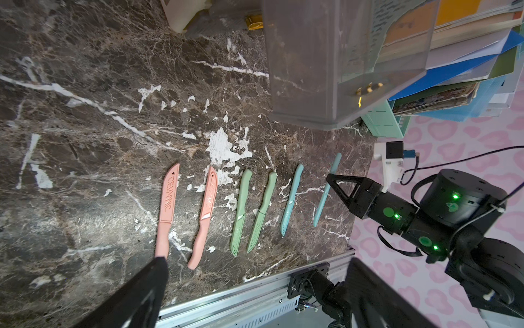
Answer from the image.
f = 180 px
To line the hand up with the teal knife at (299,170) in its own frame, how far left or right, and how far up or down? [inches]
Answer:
4.0 inches to the right / 4.7 inches down
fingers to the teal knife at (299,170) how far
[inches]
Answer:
Roughly 14.0 inches
